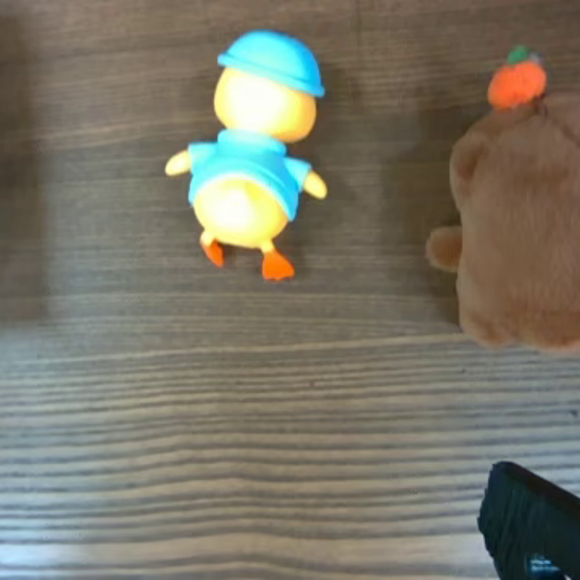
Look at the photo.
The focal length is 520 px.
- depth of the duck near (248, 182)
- Looks like 23.7 centimeters.
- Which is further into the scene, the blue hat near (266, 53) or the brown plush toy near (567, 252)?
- It would be the blue hat.
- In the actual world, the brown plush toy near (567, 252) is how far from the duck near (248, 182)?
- 13.0 centimeters
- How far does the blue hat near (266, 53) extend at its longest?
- About 4.3 centimeters.
